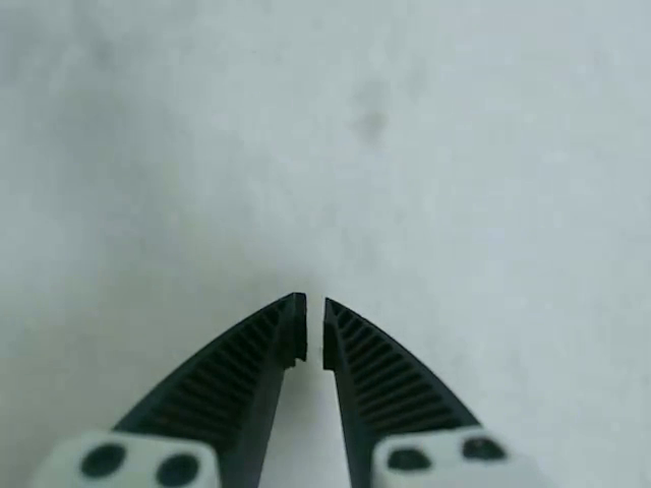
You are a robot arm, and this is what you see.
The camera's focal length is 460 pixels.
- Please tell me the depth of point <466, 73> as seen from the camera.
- approx. 14.7cm
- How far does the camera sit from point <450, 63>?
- approx. 14.8cm
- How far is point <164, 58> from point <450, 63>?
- approx. 9.3cm
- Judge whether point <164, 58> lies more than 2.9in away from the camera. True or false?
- true
